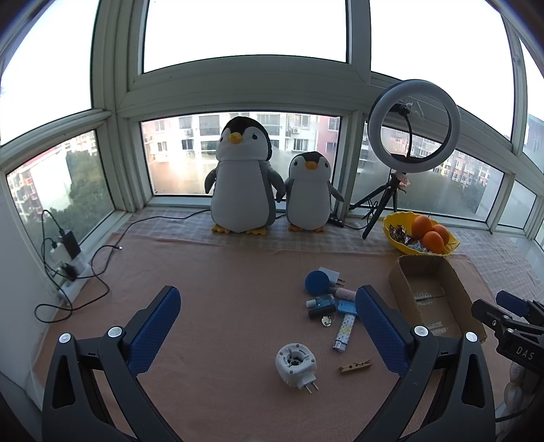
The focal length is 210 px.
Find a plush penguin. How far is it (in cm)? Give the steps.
Position in the image: (242, 200)
Endpoints: (208, 173), (280, 176)
Span in pixels = sqrt((280 - 208)^2 + (176 - 173)^2) = 72 px
Physical span ≈ 19.3 cm
Distance from the camera = focal length * physical span / span in pixels = 210 * 19.3 / 72 = 56.3 cm
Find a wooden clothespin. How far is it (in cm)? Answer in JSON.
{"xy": [346, 369], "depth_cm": 25.7}
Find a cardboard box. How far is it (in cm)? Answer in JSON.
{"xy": [431, 295], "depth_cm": 36.2}
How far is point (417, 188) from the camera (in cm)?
59.8
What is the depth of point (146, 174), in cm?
63.8
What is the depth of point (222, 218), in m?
0.547
